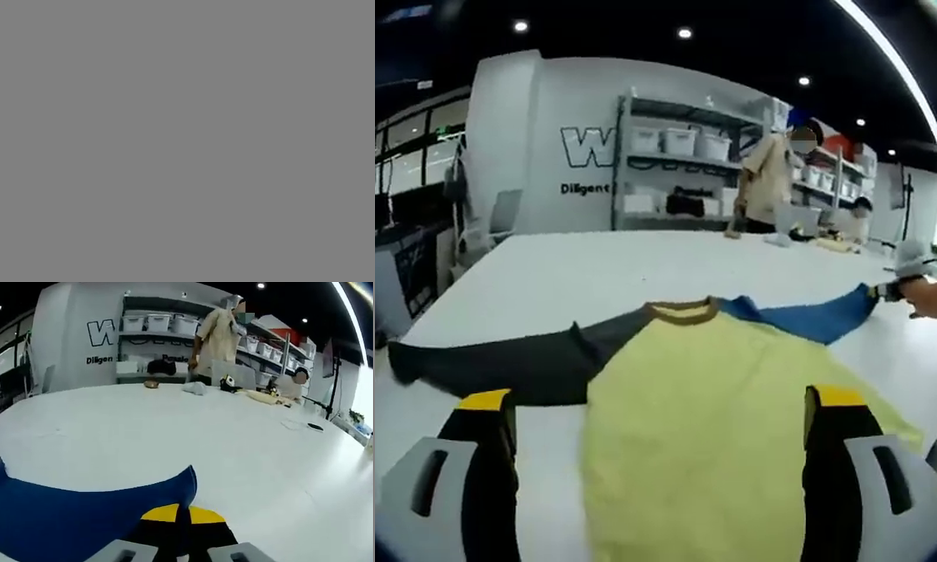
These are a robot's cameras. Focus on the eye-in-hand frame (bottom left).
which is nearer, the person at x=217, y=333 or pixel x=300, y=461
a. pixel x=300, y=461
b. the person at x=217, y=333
a

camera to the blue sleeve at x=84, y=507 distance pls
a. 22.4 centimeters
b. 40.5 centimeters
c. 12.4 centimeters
c

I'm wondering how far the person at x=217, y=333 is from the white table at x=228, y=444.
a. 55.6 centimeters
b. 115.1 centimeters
b

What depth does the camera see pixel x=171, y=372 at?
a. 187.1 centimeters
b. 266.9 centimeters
a

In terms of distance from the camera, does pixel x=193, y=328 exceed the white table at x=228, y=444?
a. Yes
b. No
a

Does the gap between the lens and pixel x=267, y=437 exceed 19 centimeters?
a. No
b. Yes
b

